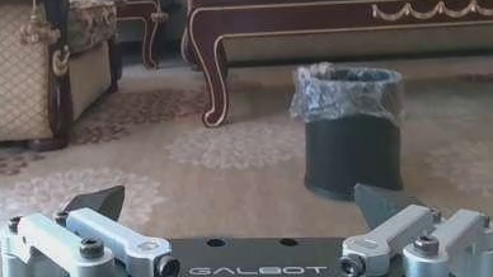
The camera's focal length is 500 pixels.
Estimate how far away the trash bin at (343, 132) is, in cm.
105.3
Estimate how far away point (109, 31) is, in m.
2.021
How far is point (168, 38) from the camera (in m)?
3.342
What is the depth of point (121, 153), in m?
1.501
